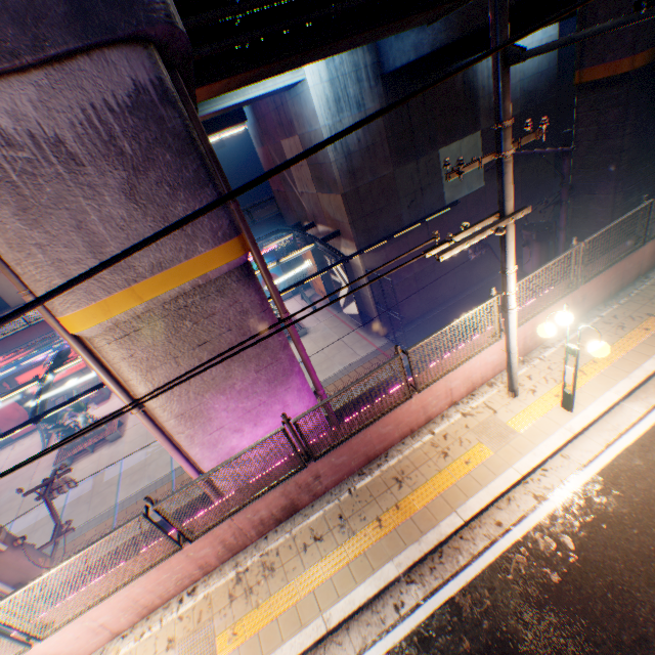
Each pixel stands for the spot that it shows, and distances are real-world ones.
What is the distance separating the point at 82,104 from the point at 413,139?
1607cm

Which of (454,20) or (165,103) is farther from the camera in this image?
(454,20)

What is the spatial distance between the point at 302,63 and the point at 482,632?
45.4 feet

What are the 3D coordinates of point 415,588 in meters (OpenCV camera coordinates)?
(1.41, 4.20, 5.27)

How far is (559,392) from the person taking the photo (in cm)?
704

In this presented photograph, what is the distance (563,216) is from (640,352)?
4.86 meters

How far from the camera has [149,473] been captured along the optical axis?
17656mm

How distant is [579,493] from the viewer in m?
5.61

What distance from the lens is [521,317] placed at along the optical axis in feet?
24.3

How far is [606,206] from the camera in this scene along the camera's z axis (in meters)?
10.3

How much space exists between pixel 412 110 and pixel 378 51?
2.99 metres

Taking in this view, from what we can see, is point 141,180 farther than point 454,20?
No

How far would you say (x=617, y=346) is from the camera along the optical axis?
295 inches

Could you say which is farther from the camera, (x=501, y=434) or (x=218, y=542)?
(x=501, y=434)

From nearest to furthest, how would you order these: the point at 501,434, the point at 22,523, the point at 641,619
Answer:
the point at 641,619 → the point at 501,434 → the point at 22,523

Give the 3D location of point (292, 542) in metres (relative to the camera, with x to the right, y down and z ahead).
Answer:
(-0.68, 4.13, 6.27)

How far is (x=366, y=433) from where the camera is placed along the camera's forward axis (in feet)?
22.0

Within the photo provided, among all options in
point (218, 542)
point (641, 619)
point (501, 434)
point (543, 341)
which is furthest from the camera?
point (543, 341)

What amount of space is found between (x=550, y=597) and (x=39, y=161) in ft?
30.5

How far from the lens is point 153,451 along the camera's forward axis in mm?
19000

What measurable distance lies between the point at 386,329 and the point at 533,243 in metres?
10.6

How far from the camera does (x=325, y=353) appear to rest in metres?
21.4

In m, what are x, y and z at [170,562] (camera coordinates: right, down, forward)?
(-2.77, 4.14, 5.77)
